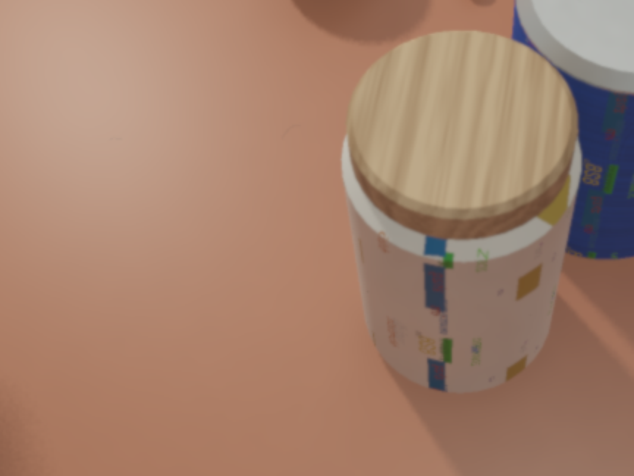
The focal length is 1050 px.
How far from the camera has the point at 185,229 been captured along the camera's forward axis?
0.41m

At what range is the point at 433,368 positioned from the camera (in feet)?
1.14

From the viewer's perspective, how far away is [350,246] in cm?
40.3

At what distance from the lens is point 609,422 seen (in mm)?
359

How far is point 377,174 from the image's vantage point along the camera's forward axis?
272 millimetres

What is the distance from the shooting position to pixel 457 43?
290 millimetres

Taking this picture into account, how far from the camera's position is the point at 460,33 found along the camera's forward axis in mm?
292

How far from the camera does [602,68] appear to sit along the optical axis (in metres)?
0.30

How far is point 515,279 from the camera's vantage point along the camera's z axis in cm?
29.5
